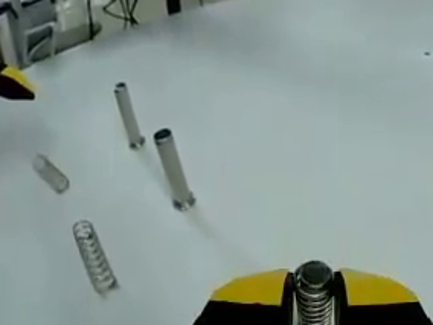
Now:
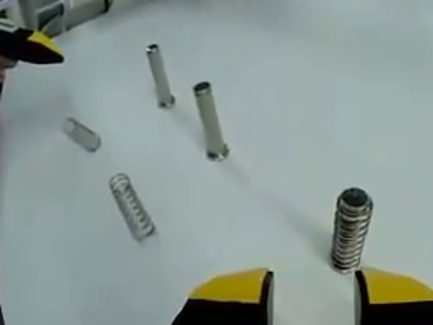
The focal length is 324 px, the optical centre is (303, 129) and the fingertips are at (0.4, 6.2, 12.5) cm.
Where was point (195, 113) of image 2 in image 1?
[158, 161]
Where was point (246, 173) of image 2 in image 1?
[211, 225]
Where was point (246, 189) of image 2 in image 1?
[210, 243]
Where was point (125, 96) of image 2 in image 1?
[96, 134]
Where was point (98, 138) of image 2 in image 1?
[66, 179]
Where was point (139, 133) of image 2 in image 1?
[107, 176]
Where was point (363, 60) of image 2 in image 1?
[344, 97]
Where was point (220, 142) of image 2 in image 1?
[185, 191]
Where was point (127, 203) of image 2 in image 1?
[89, 252]
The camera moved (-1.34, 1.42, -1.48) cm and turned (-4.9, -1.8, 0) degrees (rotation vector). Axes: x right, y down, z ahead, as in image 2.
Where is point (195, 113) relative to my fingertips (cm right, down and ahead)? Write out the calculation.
In image 1: (158, 161)
Lens distortion: too large to triangulate
Depth ≈ 26.7 cm
Right of the camera ≈ -9.2 cm
Down from the camera ≈ -1.4 cm
Offset = (right, down, depth) − fingertips = (-9.2, -1.4, 26.7) − (0.4, 6.2, 12.5) = (-9.6, -7.6, 14.2) cm
Would closing now pinch that exact spot? no
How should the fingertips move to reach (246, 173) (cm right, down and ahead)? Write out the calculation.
In image 1: (211, 225)
Lens distortion: too large to triangulate
Depth ≈ 21.5 cm
Right of the camera = (x − centre x) × depth / focal length = (246 − 303) × 21.5 / 324 = -3.8 cm
Down from the camera = (y − centre y) × depth / focal length = (173 − 129) × 21.5 / 324 = 2.9 cm
Offset = (right, down, depth) − fingertips = (-3.8, 2.9, 21.5) − (0.4, 6.2, 12.5) = (-4.2, -3.3, 9.0) cm
Would closing now pinch that exact spot? no
